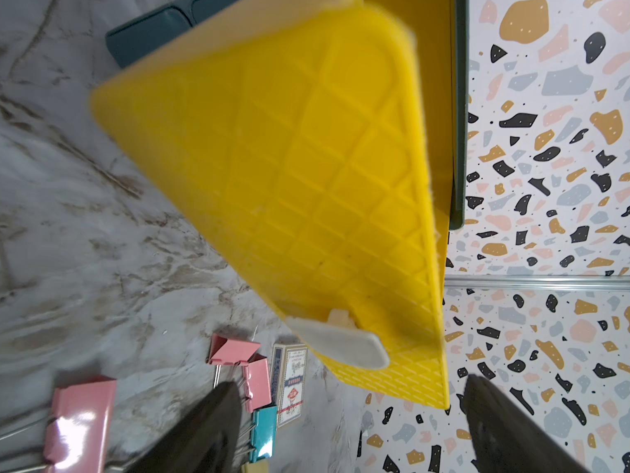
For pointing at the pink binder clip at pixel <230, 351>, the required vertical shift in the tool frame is down.
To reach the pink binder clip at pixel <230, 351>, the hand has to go left.
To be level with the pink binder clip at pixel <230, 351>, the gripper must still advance 131mm.
